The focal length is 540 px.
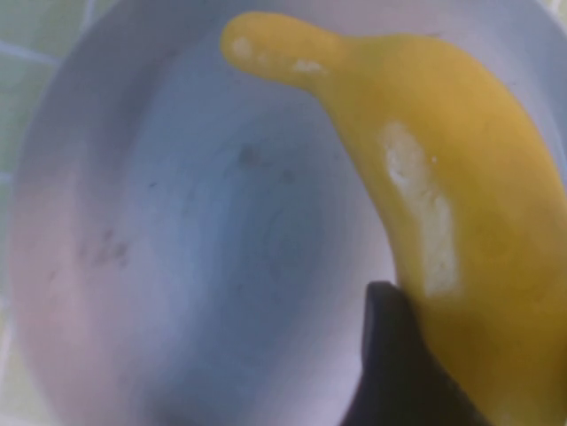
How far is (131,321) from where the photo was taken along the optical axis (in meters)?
0.184

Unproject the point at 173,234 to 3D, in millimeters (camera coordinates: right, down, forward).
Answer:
(-37, 3, 181)

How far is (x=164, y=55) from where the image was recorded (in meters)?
0.173

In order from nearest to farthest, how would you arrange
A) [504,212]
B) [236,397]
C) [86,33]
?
[504,212]
[86,33]
[236,397]

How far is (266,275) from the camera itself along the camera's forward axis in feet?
0.602

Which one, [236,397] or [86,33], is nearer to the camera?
[86,33]

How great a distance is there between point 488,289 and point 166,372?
119mm

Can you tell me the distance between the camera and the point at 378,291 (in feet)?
0.370

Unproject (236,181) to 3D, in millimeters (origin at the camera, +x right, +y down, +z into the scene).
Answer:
(-15, -14, 179)

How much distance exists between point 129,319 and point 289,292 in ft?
0.181

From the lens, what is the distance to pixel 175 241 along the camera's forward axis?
0.181 meters

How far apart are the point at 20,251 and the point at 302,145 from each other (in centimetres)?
9.9

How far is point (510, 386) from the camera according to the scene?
108 millimetres

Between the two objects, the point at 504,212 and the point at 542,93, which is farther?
the point at 542,93

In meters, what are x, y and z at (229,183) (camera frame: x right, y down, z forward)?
(-0.018, -0.014, 0.179)

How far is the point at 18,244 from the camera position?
0.585ft

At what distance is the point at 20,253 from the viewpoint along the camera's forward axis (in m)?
0.179

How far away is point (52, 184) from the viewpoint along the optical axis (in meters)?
0.174

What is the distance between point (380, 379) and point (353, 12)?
0.421 feet

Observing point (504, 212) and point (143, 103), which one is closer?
point (504, 212)

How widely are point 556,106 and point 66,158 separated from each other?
0.158m

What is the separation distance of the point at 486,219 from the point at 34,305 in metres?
0.146

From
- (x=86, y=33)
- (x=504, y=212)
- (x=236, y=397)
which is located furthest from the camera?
(x=236, y=397)
